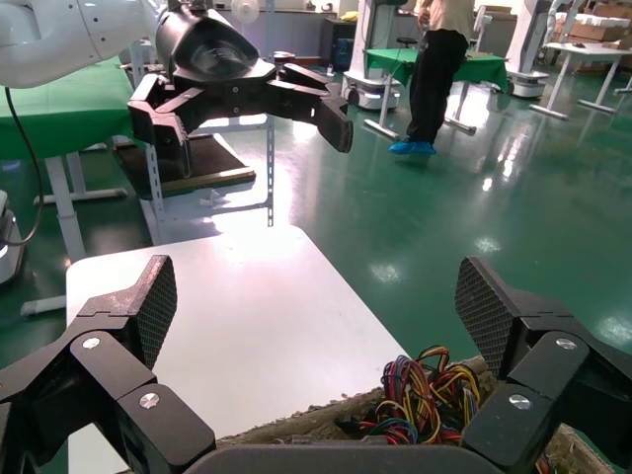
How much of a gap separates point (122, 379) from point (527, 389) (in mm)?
78

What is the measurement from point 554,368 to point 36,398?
10.5cm

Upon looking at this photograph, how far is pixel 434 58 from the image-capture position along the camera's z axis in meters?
2.658

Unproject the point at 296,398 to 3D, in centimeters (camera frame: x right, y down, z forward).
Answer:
(-2.9, 23.8, 63.1)

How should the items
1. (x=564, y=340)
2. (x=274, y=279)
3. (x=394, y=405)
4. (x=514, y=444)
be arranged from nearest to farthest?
(x=514, y=444), (x=564, y=340), (x=394, y=405), (x=274, y=279)

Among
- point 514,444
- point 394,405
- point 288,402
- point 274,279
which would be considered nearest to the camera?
point 514,444

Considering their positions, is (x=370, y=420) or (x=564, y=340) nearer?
(x=564, y=340)

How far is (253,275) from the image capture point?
89.0 centimetres

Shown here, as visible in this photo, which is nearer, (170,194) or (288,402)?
(288,402)

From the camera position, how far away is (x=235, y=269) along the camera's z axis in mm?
905

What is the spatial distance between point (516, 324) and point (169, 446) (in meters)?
0.087

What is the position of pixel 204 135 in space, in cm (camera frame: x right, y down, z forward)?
(-50.0, -45.4, 190.6)

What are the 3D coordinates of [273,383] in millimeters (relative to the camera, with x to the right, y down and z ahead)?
(-66, 224, 651)

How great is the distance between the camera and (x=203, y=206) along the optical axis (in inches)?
60.78

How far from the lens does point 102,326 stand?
10.2 centimetres

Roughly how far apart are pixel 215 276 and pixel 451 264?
1.281 m

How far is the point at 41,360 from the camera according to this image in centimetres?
8.9

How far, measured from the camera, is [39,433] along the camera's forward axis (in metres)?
0.085

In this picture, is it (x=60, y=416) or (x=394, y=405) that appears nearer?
(x=60, y=416)

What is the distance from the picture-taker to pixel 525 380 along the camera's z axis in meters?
0.085

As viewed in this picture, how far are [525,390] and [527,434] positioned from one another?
0.012 m

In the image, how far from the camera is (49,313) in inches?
58.67

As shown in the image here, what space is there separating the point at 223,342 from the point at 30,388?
65.9 cm
